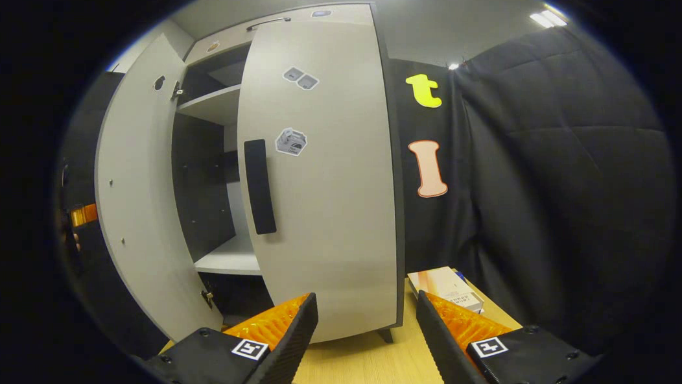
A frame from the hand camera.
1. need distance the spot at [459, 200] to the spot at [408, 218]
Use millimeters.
about 321 mm
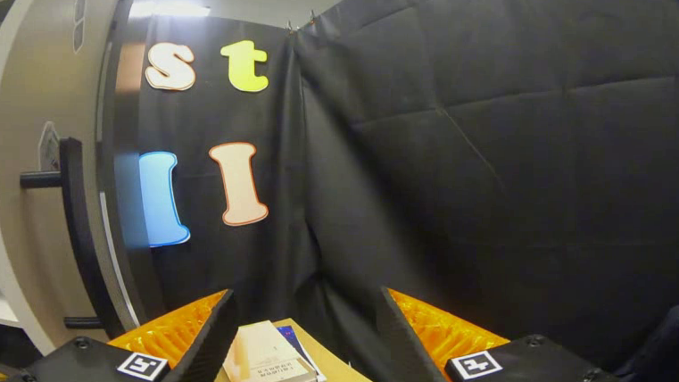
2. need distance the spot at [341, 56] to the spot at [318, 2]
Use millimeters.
about 661 mm
